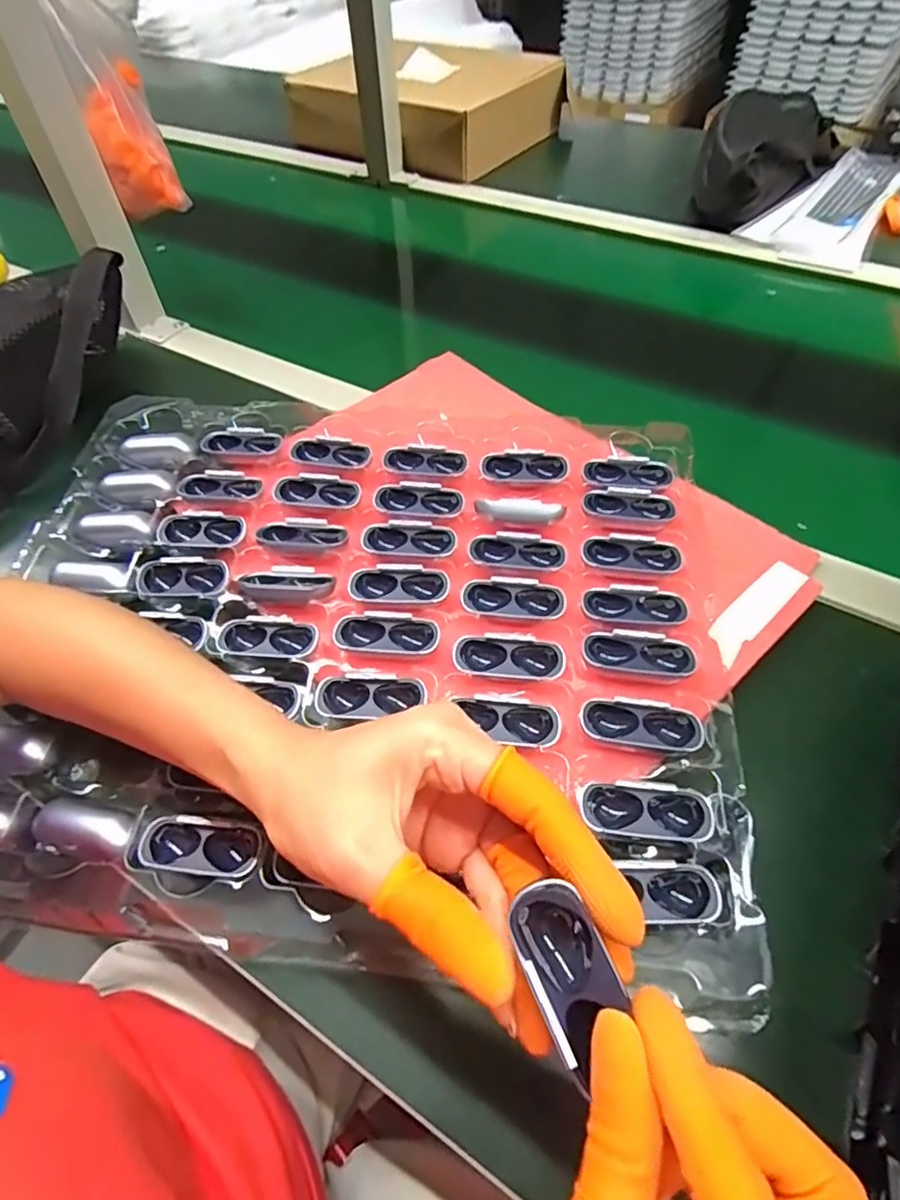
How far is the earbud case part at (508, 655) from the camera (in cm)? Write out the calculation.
Endpoints: (454, 654), (563, 664)
Real size ≈ 6.1 cm
Size in the image = √((563 − 454)² + (664 − 654)²) = 109 px
Focal length ≈ 600 px
Distance from the camera = focal length × real size / size in the image = 600 × 6.1 / 109 = 33.6 cm
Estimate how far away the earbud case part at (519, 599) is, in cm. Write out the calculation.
Endpoints: (462, 594), (563, 606)
Real size ≈ 6.0 cm
Size in the image = √((563 − 462)² + (606 − 594)²) = 102 px
Distance from the camera = focal length × real size / size in the image = 600 × 6.0 / 102 = 35.3 cm
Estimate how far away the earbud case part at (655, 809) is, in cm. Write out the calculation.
Endpoints: (582, 812), (712, 814)
Real size ≈ 6.1 cm
Size in the image = √((712 − 582)² + (814 − 812)²) = 130 px
Distance from the camera = focal length × real size / size in the image = 600 × 6.1 / 130 = 28.2 cm
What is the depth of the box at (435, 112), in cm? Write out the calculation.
Endpoints: (287, 100), (558, 123)
Real size ≈ 40.2 cm
Size in the image = √((558 − 287)² + (123 − 100)²) = 272 px
Distance from the camera = focal length × real size / size in the image = 600 × 40.2 / 272 = 88.7 cm
